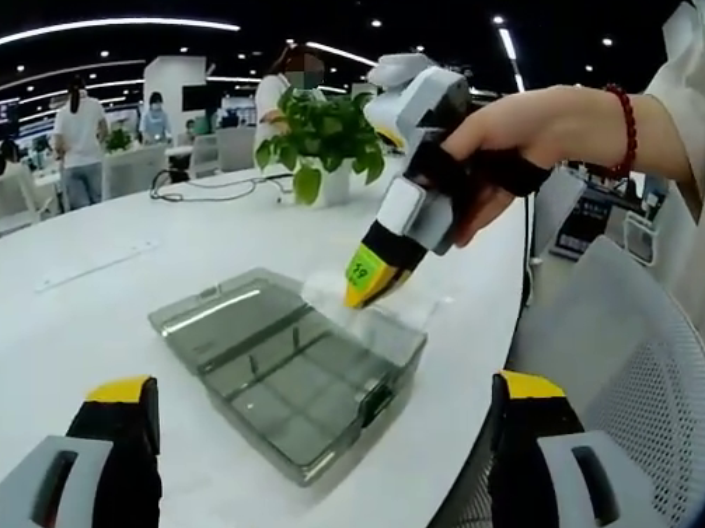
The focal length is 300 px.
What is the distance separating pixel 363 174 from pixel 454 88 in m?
1.05

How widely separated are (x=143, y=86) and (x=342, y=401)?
649.0cm

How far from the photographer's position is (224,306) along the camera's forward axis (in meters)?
0.30

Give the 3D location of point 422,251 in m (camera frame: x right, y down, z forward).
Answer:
(0.049, -0.008, 0.201)

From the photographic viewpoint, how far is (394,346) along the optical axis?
271mm

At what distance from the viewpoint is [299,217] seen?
66.5 centimetres

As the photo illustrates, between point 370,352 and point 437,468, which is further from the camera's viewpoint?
point 370,352

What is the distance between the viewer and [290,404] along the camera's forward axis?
22.6cm

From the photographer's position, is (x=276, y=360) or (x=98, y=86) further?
(x=98, y=86)

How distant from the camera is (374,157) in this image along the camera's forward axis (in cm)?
69.0

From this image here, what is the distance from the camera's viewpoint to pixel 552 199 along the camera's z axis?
3.895 ft

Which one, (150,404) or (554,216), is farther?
(554,216)

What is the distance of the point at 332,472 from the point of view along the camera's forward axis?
174 mm

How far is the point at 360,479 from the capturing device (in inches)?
6.67

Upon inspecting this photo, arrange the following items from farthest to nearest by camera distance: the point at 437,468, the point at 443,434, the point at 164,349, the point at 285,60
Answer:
the point at 285,60 → the point at 164,349 → the point at 443,434 → the point at 437,468

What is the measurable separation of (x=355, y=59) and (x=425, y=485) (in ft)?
20.45

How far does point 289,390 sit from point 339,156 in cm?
58.1

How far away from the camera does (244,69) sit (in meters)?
4.72

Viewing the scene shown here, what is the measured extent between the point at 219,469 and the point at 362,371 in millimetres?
156

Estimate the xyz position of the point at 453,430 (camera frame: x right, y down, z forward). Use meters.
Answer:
(0.087, 0.139, 0.209)

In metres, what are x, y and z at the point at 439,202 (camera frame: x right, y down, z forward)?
(0.055, -0.038, 0.176)

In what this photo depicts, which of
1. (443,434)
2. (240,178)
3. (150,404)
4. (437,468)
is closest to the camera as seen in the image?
(150,404)

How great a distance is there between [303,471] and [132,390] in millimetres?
112
